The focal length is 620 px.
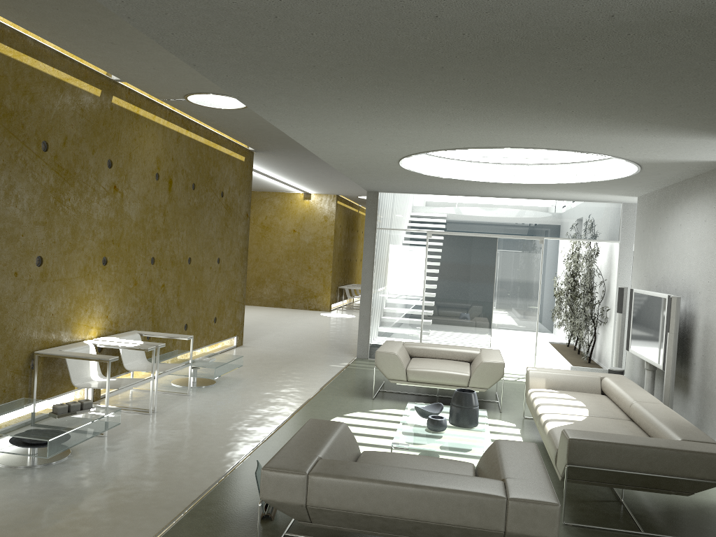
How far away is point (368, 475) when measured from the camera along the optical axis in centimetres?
311

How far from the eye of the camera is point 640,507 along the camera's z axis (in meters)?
4.43

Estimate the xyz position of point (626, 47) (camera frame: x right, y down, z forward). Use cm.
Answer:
(122, -100, 282)

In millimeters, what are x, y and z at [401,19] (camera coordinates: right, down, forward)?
(184, -1065, 2657)

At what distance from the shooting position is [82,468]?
4.53 m

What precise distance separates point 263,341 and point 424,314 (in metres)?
3.14

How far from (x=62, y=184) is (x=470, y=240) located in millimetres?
6013

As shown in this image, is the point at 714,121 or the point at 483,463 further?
the point at 714,121

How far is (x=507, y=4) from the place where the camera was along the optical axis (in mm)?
2432

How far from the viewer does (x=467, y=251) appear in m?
9.69

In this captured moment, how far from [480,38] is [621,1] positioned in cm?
65

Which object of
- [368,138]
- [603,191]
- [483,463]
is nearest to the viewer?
[483,463]

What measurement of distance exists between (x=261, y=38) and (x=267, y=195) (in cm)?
1487

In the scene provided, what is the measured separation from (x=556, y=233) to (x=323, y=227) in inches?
350

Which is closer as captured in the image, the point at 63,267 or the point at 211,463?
the point at 211,463

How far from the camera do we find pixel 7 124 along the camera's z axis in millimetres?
4928

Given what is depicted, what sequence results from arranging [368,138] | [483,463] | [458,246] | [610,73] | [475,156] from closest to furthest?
[610,73] → [483,463] → [368,138] → [475,156] → [458,246]

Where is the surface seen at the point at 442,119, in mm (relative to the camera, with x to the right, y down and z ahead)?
(615, -1084, 4523)

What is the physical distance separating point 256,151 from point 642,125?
23.7 feet

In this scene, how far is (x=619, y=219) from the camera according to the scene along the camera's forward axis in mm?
9338

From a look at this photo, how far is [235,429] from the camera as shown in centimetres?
572

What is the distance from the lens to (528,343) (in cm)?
955

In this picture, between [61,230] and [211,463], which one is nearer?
[211,463]
